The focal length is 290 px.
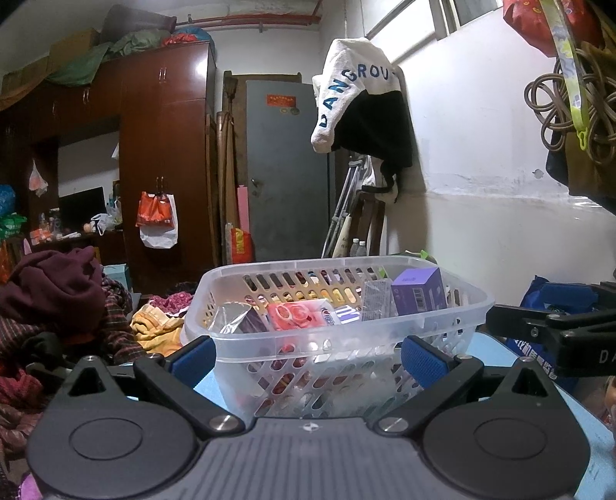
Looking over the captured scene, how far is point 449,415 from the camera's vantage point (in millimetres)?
60

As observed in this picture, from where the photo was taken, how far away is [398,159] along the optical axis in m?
1.180

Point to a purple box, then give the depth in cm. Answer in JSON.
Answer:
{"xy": [420, 294], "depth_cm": 24.7}

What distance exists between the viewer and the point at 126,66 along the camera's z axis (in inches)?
63.40

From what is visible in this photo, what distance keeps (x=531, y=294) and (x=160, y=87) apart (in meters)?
2.670

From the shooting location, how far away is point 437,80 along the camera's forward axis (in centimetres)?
90.1

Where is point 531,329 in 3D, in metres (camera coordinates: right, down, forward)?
(0.118, 0.029, 0.115)

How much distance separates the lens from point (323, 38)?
215.8 cm

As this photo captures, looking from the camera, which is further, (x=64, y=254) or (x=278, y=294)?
(x=64, y=254)

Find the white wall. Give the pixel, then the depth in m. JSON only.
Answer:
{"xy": [501, 215], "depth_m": 0.749}

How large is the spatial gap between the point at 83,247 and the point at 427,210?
2.695 meters

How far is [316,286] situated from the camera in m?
0.372

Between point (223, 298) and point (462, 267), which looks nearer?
point (223, 298)

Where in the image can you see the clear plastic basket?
(338, 334)

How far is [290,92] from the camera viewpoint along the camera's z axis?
7.539 feet

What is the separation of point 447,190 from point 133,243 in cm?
228.0

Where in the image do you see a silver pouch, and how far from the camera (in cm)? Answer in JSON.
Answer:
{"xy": [231, 317], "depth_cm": 21.3}

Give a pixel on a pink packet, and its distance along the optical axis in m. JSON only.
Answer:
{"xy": [294, 315], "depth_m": 0.282}

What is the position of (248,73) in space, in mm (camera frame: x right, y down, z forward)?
(-593, -2024, 2338)

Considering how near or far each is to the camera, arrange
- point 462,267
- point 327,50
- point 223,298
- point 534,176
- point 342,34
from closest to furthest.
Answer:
point 223,298 < point 534,176 < point 462,267 < point 342,34 < point 327,50

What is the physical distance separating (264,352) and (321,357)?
0.046m

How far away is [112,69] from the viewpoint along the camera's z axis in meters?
1.581
